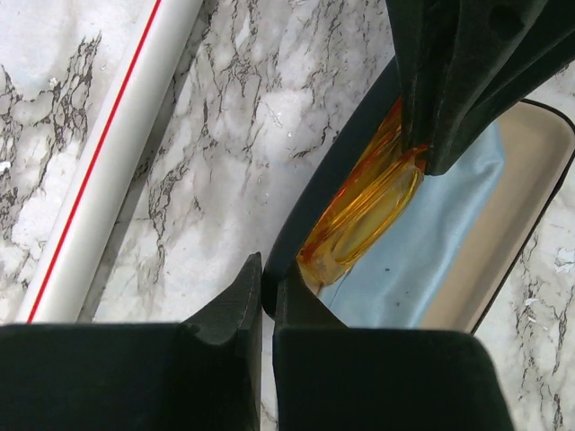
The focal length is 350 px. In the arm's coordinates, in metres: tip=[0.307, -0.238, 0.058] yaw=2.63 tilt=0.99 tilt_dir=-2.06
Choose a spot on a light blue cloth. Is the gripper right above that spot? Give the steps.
Light blue cloth: at (390, 287)
Where the gripper would land: (280, 263)
Offset right in the picture ≈ 0.057 m
Offset up in the picture ≈ -0.012 m
Picture right, in the arm's axes = (cos(yaw), sin(yaw)) = (cos(2.63), sin(2.63)) = (-0.872, 0.490)
Picture up, in the arm's axes = (-sin(yaw), cos(yaw)) = (-0.490, -0.872)
Move = offset right * picture right + offset up * picture up = 0.057 * (-0.872, 0.490) + (-0.012) * (-0.490, -0.872) = (-0.044, 0.038) m
Target = tip + move = (0.307, -0.238) + (-0.044, 0.038) = (0.263, -0.200) m
Length of the move = sqrt((-0.044)^2 + 0.038^2) = 0.058 m
Lined up (within 0.02 m)? 0.058 >= 0.02, so no
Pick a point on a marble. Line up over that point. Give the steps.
Marble: at (272, 76)
Where the gripper would land: (280, 263)
Offset right in the picture ≈ -0.004 m
Offset up in the picture ≈ 0.105 m
Picture right, in the arm's axes = (cos(yaw), sin(yaw)) = (cos(2.63), sin(2.63)) = (-0.872, 0.490)
Picture up, in the arm's axes = (-sin(yaw), cos(yaw)) = (-0.490, -0.872)
Move = offset right * picture right + offset up * picture up = -0.004 * (-0.872, 0.490) + 0.105 * (-0.490, -0.872) = (-0.048, -0.094) m
Target = tip + move = (0.307, -0.238) + (-0.048, -0.094) = (0.259, -0.332) m
Length of the move = sqrt((-0.048)^2 + (-0.094)^2) = 0.106 m
Lined up before moving (within 0.02 m)? 0.106 >= 0.02, so no
